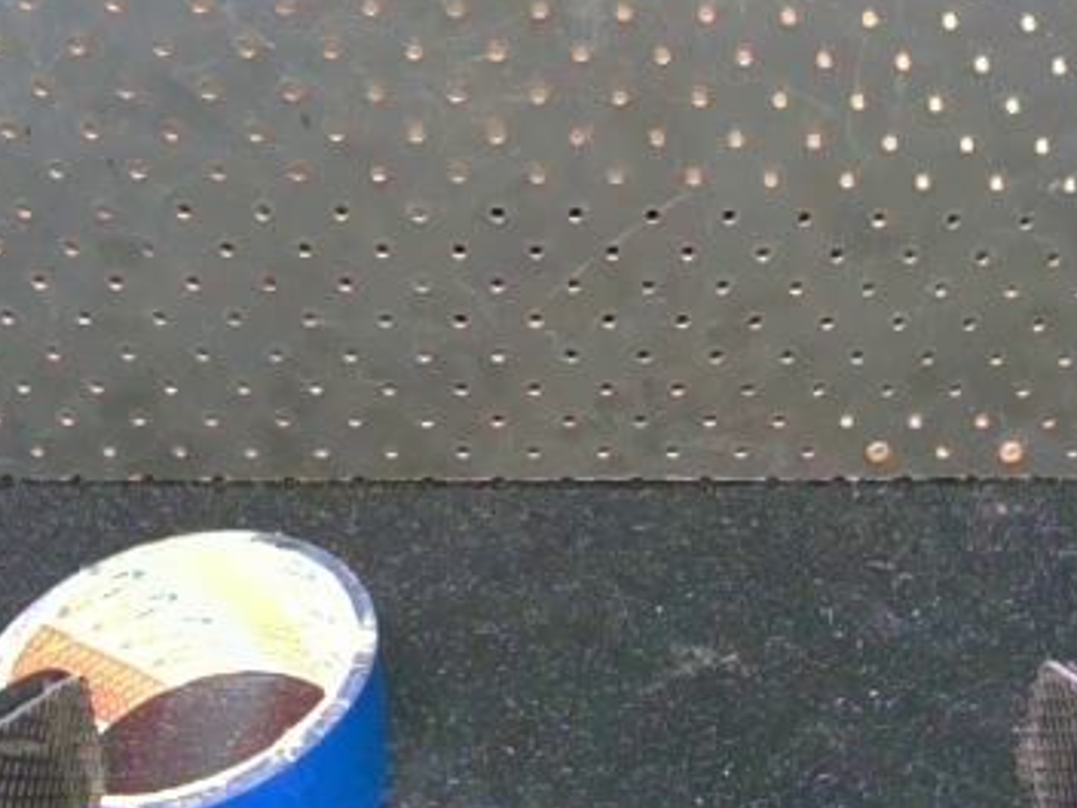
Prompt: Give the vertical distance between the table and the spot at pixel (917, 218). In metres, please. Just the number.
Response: 0.103

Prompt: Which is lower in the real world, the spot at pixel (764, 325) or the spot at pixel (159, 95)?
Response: spot at pixel (764, 325)

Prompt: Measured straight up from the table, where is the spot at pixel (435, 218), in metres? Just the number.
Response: 0.102

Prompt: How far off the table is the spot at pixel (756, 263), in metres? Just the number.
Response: 0.087

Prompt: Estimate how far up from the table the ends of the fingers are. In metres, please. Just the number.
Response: 0.153

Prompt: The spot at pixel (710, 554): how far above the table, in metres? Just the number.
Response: 0.000

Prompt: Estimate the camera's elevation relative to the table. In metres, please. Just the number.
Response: 0.231

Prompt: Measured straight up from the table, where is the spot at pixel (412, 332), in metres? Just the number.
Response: 0.060

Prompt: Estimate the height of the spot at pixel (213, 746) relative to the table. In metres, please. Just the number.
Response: 0.000

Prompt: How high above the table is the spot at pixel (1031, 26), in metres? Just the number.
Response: 0.165

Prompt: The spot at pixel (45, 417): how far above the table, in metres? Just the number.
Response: 0.026

